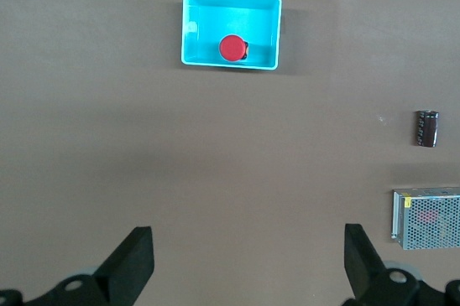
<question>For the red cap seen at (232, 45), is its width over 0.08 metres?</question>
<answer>nope</answer>
